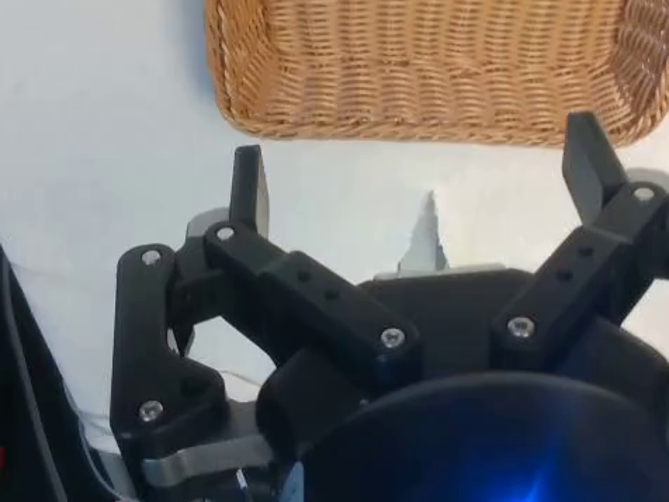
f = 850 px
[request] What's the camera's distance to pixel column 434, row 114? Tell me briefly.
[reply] The camera is 59.3 centimeters from pixel column 434, row 114.
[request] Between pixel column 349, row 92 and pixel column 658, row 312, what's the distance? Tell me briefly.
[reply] roughly 39.0 centimeters
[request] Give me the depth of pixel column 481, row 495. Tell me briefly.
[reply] It's 10.6 centimeters away.
